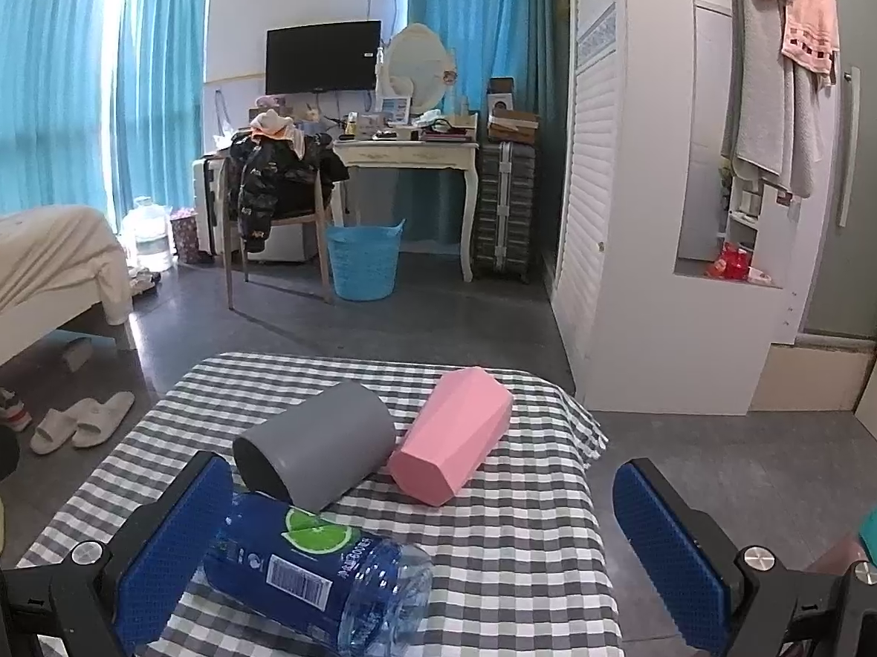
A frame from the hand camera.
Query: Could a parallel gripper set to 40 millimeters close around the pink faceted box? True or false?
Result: False
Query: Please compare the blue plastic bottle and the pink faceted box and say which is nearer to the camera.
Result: That would be the blue plastic bottle.
